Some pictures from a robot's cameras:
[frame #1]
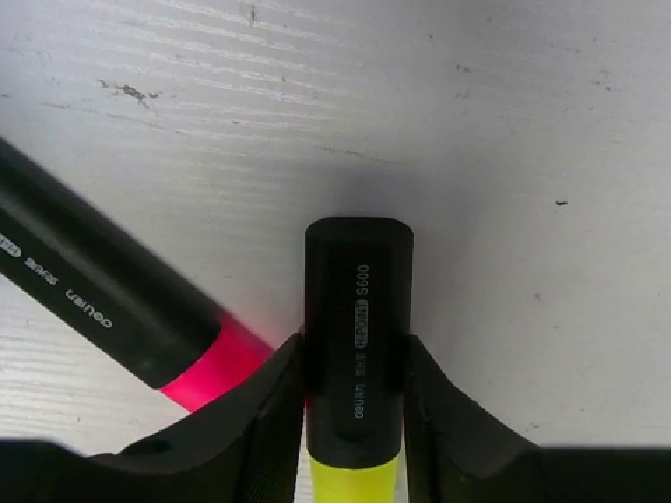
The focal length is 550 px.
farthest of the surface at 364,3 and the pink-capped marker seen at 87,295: the pink-capped marker seen at 87,295
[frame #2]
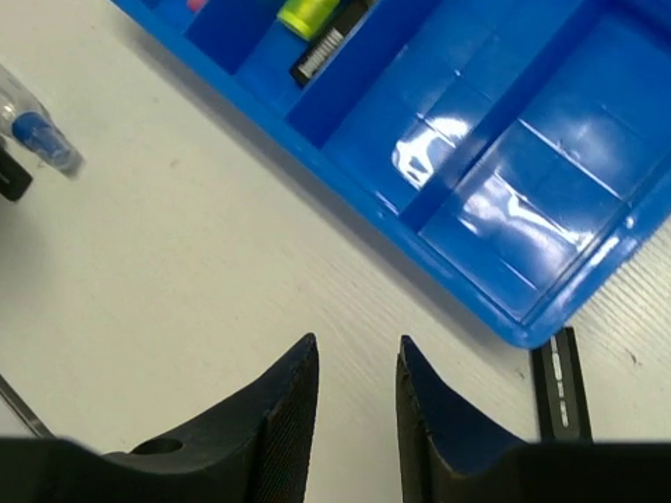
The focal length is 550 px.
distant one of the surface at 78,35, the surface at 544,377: the surface at 78,35
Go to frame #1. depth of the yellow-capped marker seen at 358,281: 12.2 cm
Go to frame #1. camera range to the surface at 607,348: 14.0 cm
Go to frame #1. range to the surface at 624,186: 11.5 cm
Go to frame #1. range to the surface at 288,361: 12.6 cm
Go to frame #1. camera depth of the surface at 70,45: 11.3 cm
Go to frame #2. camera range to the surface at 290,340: 34.7 cm
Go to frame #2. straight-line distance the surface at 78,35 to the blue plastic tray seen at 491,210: 32.4 cm
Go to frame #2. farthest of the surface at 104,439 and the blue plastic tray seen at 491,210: the surface at 104,439
